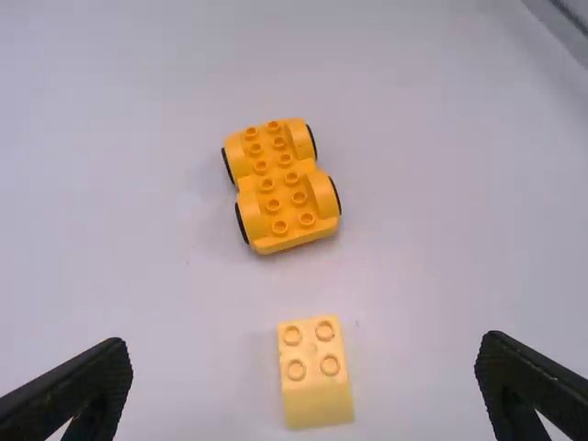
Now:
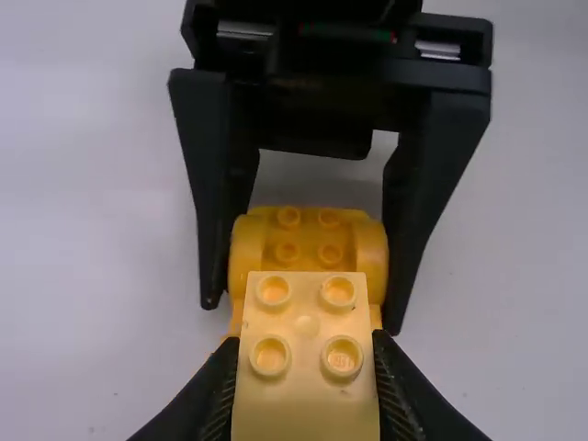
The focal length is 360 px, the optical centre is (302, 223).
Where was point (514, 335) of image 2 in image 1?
[400, 162]
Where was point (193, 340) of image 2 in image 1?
[225, 217]
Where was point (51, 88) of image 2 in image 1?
[69, 114]
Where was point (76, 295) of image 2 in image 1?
[150, 218]
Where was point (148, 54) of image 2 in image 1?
[123, 71]
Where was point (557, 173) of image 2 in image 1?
[416, 67]
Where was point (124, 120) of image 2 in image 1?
[129, 119]
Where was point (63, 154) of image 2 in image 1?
[101, 150]
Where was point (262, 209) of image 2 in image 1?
[235, 134]
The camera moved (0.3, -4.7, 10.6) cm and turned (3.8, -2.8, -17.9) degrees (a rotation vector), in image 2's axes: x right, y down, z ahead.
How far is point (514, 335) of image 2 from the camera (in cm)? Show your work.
Match in image 1: (400, 162)
Lens distortion: small
Corrected for the turn = (400, 162) rotated by (-3.8, 2.8, 17.9) degrees = (429, 221)
Disparity in y = 221 - 335 = -114 px
Pixels from centre = 221 - 223 = -2 px
Depth = (focal length * move down - pixels from centre * move ahead) / disparity = (360 * (-4.7) - (-2) * 10.6) / (-114) = (-1692 - (-21.2)) / (-114) = -1670.8 / (-114) = 14.7 cm
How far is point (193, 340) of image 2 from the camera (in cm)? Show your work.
Match in image 1: (225, 217)
Lens distortion: small
Corrected for the turn = (225, 217) rotated by (-3.8, 2.8, 17.9) degrees = (245, 220)
Disparity in y = 220 - 340 = -120 px
Pixels from centre = 220 - 223 = -3 px
Depth = (focal length * move down - pixels from centre * move ahead) / disparity = (360 * (-4.7) - (-3) * 10.6) / (-120) = (-1692 - (-31.8)) / (-120) = -1660.2 / (-120) = 13.8 cm
